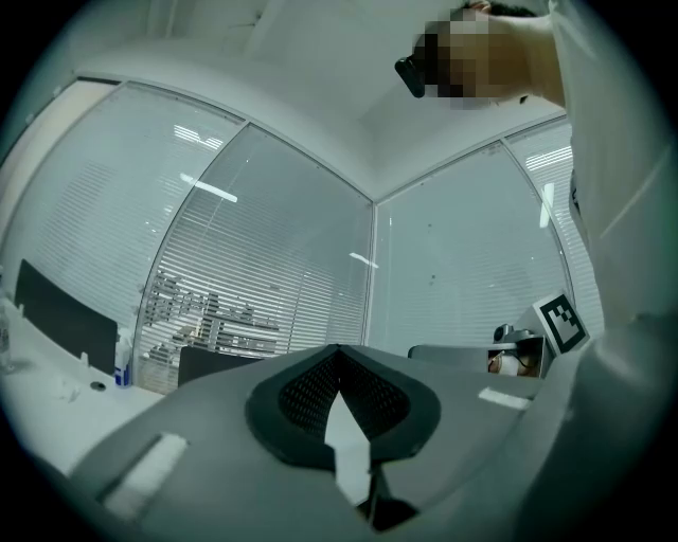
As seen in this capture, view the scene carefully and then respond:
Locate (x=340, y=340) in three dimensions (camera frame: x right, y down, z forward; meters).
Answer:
(0.015, 0.488, 1.003)

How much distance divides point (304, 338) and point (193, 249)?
738 mm

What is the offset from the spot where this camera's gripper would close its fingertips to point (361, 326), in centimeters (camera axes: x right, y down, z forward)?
(16.6, 39.2, 102.9)

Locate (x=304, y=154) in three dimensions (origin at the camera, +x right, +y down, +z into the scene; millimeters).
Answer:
(-268, -899, 1109)

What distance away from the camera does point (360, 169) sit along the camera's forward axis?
61.29 inches

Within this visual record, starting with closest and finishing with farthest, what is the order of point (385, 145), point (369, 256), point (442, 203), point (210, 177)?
point (210, 177) < point (442, 203) < point (369, 256) < point (385, 145)

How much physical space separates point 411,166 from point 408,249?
891 mm

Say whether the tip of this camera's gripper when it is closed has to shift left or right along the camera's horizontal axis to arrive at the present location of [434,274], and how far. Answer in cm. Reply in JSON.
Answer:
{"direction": "right", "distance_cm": 58.3}

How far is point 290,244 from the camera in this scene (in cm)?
92.4

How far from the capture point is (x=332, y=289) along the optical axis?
1.04m

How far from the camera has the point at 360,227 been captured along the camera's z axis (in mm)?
1352

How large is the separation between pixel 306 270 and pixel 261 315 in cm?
36.8

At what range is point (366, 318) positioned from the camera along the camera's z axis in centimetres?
117.0

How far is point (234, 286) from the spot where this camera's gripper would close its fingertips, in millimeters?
775

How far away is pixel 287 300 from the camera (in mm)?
846

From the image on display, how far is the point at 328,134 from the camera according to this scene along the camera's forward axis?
136.1 centimetres

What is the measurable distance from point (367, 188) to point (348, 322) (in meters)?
1.30

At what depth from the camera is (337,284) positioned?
1.08 m

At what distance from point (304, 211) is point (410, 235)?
30.80 inches

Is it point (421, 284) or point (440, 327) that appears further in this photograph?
point (421, 284)

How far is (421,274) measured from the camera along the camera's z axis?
38.19 inches

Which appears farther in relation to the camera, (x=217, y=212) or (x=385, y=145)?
(x=385, y=145)

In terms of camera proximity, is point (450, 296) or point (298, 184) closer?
point (450, 296)

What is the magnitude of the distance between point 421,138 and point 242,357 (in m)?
2.33

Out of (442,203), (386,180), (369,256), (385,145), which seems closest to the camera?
(442,203)

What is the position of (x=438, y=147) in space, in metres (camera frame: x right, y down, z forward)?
(0.917, -1.098, 1.131)

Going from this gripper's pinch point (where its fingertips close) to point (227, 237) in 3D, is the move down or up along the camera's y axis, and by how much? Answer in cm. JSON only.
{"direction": "up", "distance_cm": 20.0}
